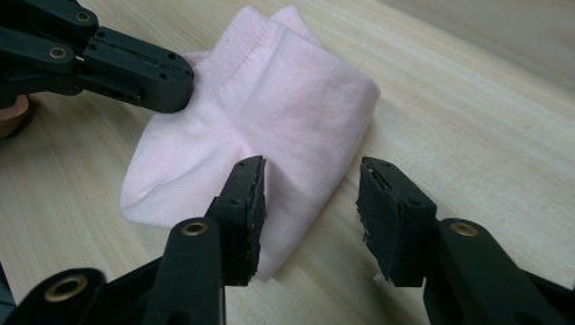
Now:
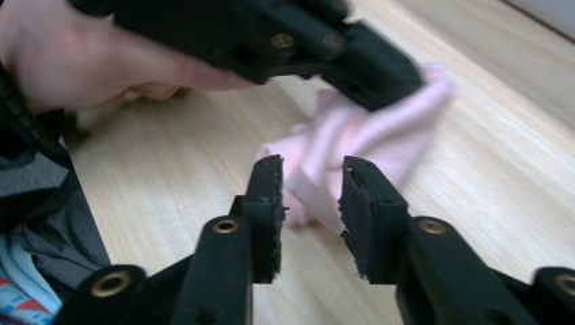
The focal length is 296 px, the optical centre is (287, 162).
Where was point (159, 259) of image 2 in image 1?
hidden
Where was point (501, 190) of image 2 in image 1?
[438, 140]
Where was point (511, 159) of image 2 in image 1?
[446, 103]
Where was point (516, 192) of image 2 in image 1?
[454, 140]
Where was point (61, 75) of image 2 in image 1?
out of view
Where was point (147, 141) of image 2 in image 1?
[54, 152]
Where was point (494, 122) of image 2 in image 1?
[423, 67]
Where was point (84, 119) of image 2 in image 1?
out of view
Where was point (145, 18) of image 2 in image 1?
out of view
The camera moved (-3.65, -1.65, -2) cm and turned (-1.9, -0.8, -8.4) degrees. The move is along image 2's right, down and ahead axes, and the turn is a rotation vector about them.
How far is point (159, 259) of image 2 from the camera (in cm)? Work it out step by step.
Same point in image 1: hidden, so can't triangulate
Depth by eye ≈ 15.3 cm
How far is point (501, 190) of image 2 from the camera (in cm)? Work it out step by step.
Same point in image 1: (438, 140)
Lens distortion: small
Corrected for the turn = (438, 140) rotated by (1.9, 0.8, 8.4) degrees = (446, 153)
Parallax in x = 446 − 501 = -55 px
Pixels from centre = 446 − 287 = 159 px
Depth = (focal length × move right − pixels from centre × move ahead) / parallax = (296 × (-3.65) − 159 × (-2)) / (-55) = (-1080.4 − (-318)) / (-55) = -762.4 / (-55) = 13.9 cm
